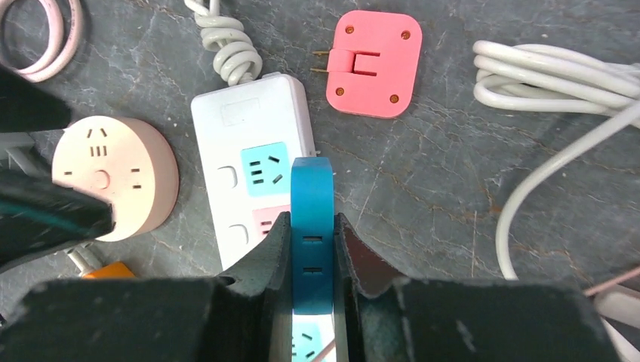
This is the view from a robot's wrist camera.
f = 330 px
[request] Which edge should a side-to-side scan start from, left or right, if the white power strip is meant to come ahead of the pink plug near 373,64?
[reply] Left.
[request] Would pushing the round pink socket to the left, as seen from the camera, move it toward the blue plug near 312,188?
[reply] No.
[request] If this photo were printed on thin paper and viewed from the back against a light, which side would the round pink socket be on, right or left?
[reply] Right.
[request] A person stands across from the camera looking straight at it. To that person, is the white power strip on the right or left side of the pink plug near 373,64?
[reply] Right.
